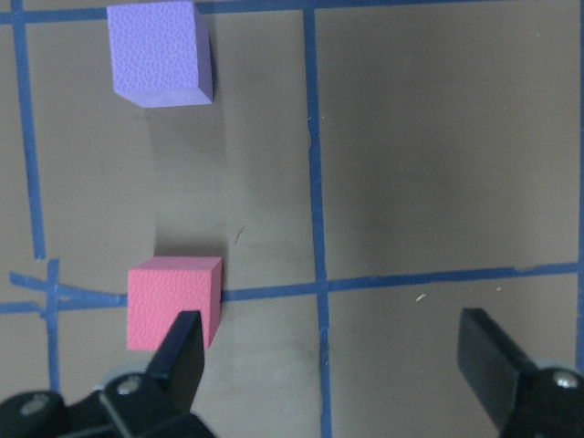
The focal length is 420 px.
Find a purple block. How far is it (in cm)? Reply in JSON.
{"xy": [159, 40], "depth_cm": 29.3}
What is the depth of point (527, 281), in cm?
37.7
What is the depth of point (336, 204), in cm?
36.3
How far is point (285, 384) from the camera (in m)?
0.365
